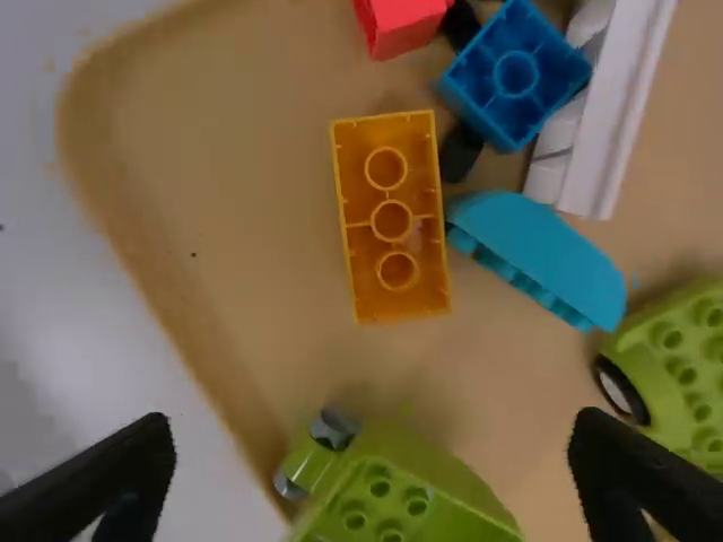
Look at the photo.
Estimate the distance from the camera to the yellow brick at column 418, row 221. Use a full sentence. The yellow brick at column 418, row 221 has a depth from the camera of 5.8 inches.
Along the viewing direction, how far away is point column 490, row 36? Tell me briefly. The depth of point column 490, row 36 is 5.3 inches.
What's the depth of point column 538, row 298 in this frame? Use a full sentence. From the lens, point column 538, row 298 is about 5.9 inches away.
